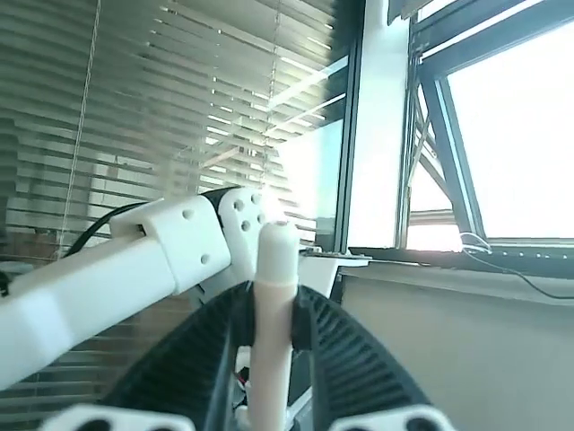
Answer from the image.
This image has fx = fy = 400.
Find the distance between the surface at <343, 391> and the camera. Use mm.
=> 85 mm
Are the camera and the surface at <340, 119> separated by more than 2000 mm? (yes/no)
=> No
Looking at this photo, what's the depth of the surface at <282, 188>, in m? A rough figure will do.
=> 0.84 m
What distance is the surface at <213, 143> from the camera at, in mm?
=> 755 mm
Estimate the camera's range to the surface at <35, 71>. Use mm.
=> 605 mm
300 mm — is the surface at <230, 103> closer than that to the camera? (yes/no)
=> No
